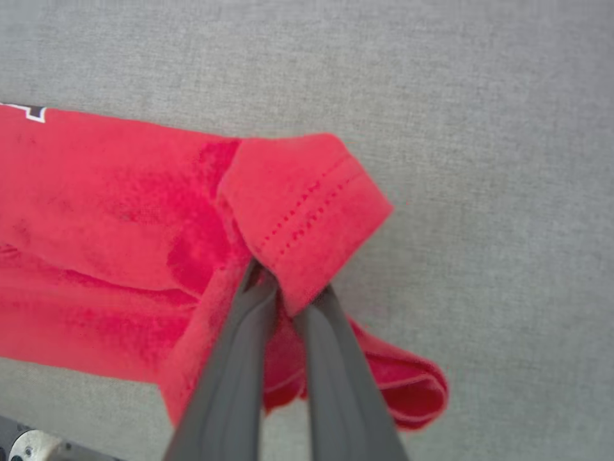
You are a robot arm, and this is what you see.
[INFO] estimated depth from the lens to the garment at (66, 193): 16 centimeters
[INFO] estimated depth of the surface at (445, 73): 16 centimeters
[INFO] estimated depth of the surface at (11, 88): 17 centimeters
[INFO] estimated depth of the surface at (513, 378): 15 centimeters
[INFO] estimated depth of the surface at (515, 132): 15 centimeters
